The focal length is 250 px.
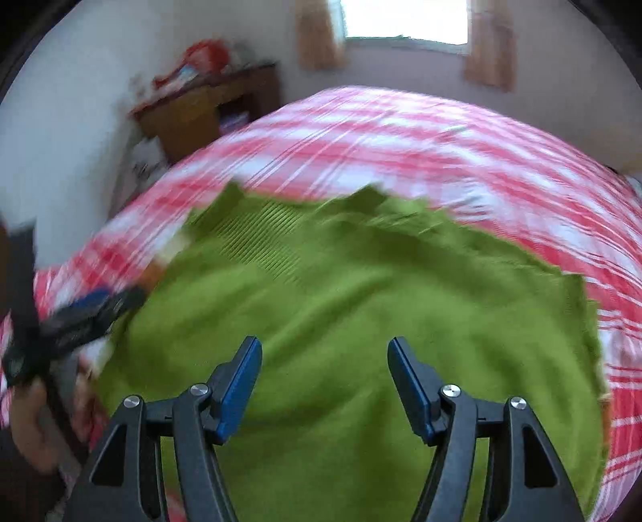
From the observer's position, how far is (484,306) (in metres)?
0.14

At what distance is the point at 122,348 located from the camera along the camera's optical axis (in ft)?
0.46

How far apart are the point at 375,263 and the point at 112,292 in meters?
0.26

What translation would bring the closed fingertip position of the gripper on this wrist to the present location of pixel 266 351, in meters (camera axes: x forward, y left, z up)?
(0.010, 0.034, -0.008)

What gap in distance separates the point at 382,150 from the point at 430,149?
0.281 feet

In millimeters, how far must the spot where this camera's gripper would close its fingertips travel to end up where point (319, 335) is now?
15

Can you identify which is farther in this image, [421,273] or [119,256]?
[119,256]

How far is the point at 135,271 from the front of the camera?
205 millimetres

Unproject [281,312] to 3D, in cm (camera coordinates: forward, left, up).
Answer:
(15.8, 2.7, -2.3)

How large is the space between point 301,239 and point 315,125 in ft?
1.21

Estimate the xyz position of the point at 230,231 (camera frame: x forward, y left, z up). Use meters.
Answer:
(0.214, 0.085, 0.042)

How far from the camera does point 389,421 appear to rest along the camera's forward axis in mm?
107

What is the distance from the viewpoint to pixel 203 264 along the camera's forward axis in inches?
7.44

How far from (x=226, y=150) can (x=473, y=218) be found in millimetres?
417

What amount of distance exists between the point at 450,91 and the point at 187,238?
1.81 metres

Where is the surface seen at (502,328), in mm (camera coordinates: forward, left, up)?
(130, -121, -35)

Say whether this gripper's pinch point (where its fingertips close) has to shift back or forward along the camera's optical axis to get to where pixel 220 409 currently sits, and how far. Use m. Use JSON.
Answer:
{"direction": "back", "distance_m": 0.062}

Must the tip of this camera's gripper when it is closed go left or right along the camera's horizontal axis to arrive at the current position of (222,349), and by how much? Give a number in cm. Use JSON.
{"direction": "left", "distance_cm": 6.4}

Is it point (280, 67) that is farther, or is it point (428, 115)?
point (280, 67)

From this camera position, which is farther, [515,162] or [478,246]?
[515,162]

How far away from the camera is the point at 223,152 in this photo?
38.8 centimetres

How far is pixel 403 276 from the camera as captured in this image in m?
0.17

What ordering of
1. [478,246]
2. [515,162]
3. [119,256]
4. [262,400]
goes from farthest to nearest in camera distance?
1. [515,162]
2. [119,256]
3. [478,246]
4. [262,400]

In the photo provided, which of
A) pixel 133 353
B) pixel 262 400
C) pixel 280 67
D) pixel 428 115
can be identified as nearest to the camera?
pixel 262 400

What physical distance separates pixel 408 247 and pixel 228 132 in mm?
1737

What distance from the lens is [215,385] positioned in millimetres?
76

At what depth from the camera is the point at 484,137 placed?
0.40 m
